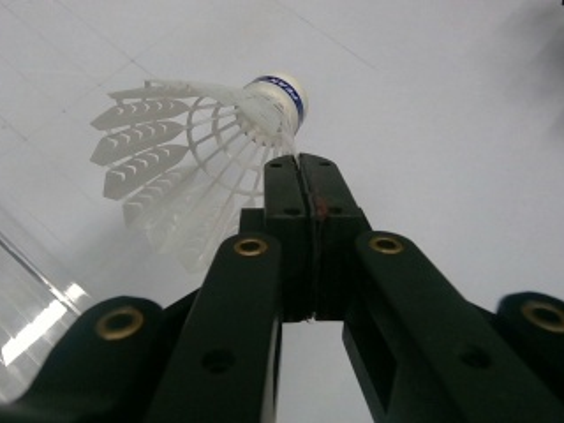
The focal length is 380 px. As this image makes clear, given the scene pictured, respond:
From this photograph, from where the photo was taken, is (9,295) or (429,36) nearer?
(9,295)

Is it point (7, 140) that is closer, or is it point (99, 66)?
point (7, 140)

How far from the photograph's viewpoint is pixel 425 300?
2.49 inches

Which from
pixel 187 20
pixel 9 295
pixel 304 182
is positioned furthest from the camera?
pixel 187 20

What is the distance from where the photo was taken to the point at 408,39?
307 millimetres

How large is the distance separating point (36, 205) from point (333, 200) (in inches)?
8.09

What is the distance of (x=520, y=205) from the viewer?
0.26 metres

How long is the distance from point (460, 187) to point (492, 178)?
2.6 centimetres

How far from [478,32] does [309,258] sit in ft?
1.05

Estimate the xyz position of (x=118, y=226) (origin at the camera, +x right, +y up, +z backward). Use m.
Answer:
(-0.097, -0.009, -0.226)

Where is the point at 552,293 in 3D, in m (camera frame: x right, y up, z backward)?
(0.171, -0.052, -0.241)

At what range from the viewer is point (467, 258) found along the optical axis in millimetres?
244

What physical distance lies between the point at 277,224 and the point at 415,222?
0.18 m

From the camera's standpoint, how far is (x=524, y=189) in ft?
0.88

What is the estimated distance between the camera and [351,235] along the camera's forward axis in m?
0.09

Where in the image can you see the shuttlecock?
(203,159)

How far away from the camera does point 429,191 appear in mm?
259

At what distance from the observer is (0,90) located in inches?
9.91
